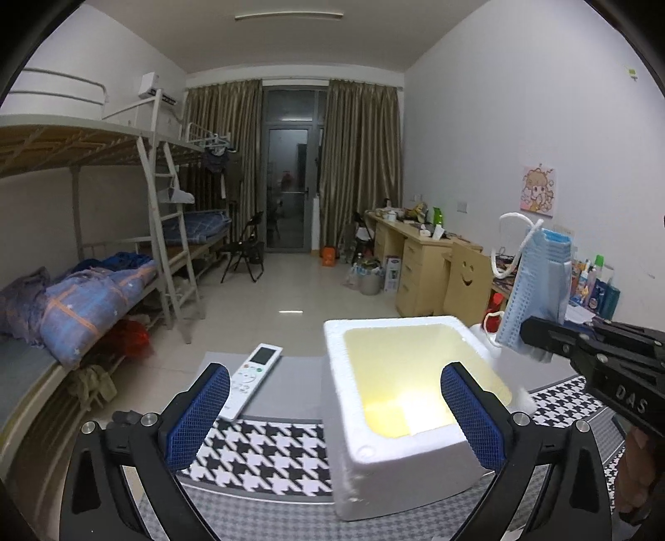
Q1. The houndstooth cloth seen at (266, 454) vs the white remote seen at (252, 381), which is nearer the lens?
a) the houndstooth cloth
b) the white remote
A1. a

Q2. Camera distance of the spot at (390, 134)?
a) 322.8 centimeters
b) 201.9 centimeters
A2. a

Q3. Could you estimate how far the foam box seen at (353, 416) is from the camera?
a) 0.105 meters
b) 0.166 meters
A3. b

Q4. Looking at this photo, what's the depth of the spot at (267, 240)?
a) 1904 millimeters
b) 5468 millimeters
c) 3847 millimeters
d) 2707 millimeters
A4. c

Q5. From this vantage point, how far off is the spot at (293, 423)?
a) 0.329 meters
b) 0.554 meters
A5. a

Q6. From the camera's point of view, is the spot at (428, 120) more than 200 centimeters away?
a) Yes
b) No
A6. a

